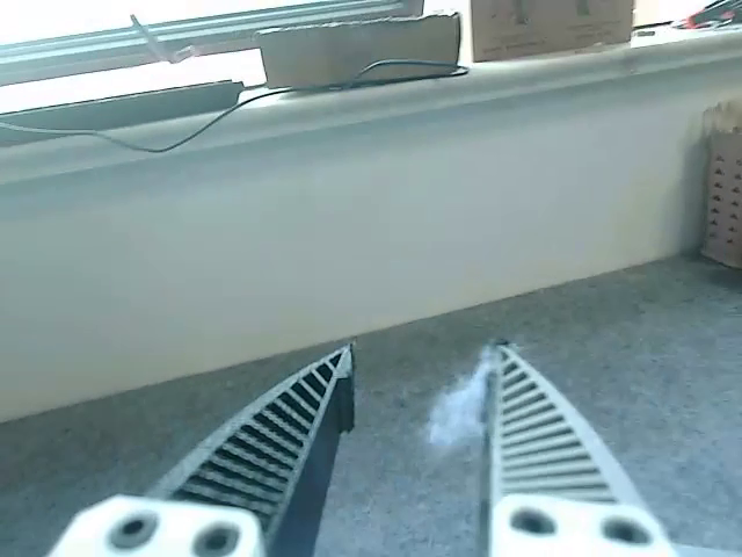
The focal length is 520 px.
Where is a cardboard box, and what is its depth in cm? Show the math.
Location: (725, 187)
Opposite edges: (721, 105), (721, 263)
Size in the image = 263 - 105 = 158 px
True size ≈ 17.4 cm
Depth = focal length × true size / size in the image = 520 × 17.4 / 158 = 57.3 cm
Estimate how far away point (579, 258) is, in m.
0.597
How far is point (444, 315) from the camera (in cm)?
58.0
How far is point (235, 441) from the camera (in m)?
0.098
